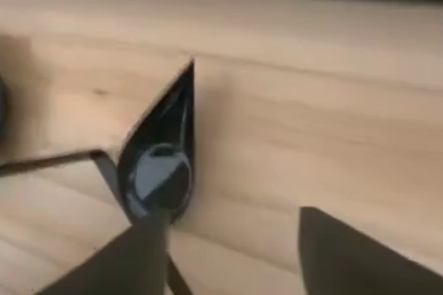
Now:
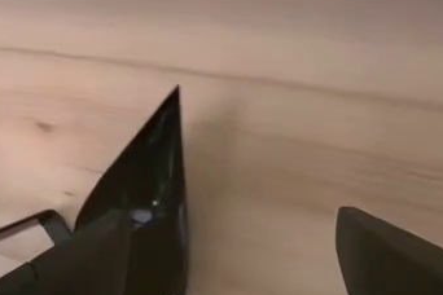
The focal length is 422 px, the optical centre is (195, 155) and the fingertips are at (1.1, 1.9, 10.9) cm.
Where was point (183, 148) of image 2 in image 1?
[194, 105]
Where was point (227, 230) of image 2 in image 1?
[223, 159]
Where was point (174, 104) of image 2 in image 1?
[190, 74]
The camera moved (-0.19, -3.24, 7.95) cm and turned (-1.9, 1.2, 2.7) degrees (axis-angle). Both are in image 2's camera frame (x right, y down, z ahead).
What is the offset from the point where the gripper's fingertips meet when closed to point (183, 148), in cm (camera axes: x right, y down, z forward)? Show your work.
In image 1: (194, 105)
Lens distortion: small
Corrected for the turn = (194, 105) rotated by (1.9, -1.2, -2.7) degrees = (182, 91)
Parallax in y = 91 - 148 = -57 px
Pixels from centre = 91 - 155 = -64 px
Depth = (focal length × move down - pixels from centre × move ahead) / parallax = (422 × (-3.24) - (-64) × 7.95) / (-57) = (-1367.28 - (-508.8)) / (-57) = -858.48 / (-57) = 15.1 cm
Right of the camera = (x - centre x) × depth / focal length = (183 - 195) × 15.1 / 422 = -0.4 cm
Down from the camera = (y - centre y) × depth / focal length = (148 - 155) × 15.1 / 422 = -0.3 cm
Offset = (right, down, depth) - fingertips = (-0.4, -0.3, 15.1) - (1.1, 1.9, 10.9) = (-1.5, -2.2, 4.2) cm
Is that point where the fingertips would close? no
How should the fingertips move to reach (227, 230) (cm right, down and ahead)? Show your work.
In image 1: (223, 159)
Lens distortion: small
Corrected for the turn = (223, 159) rotated by (1.9, -1.2, -2.7) degrees = (214, 144)
Parallax in y = 144 - 230 = -86 px
Pixels from centre = 144 - 155 = -11 px
Depth = (focal length × move down - pixels from centre × move ahead) / parallax = (422 × (-3.24) - (-11) × 7.95) / (-86) = (-1367.28 - (-87.45)) / (-86) = -1279.83 / (-86) = 14.9 cm
Right of the camera = (x - centre x) × depth / focal length = (227 - 195) × 14.9 / 422 = 1.1 cm
Down from the camera = (y - centre y) × depth / focal length = (230 - 155) × 14.9 / 422 = 2.6 cm
Offset = (right, down, depth) - fingertips = (1.1, 2.6, 14.9) - (1.1, 1.9, 10.9) = (0.0, 0.7, 4.0) cm
Is that point where the fingertips would close? no
